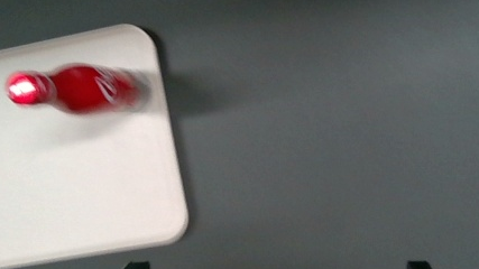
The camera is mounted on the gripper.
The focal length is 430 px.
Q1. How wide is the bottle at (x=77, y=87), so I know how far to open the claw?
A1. 0.044m

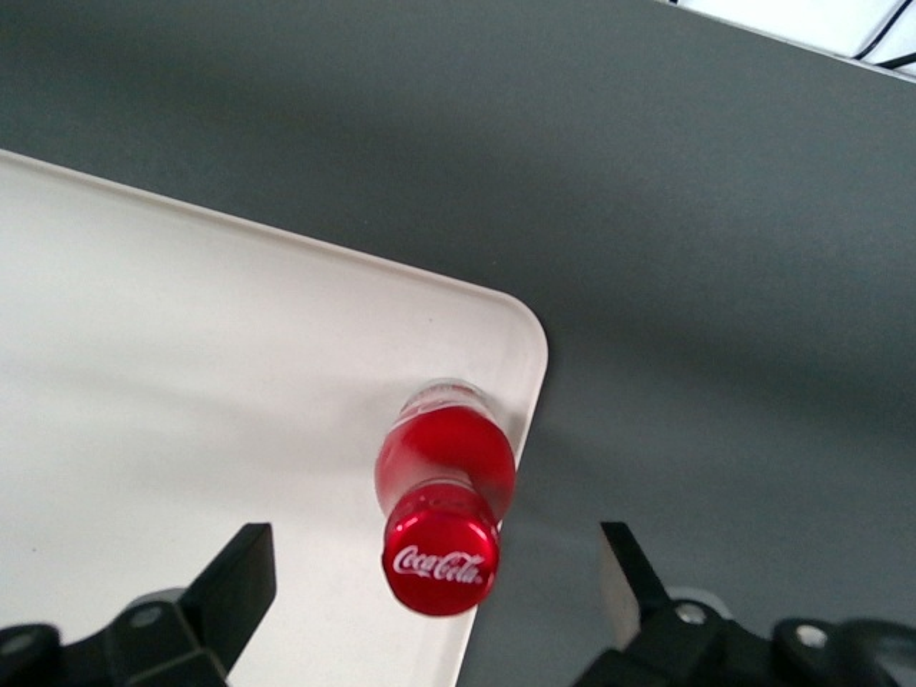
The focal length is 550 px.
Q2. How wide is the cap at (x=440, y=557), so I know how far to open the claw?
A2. 0.029m

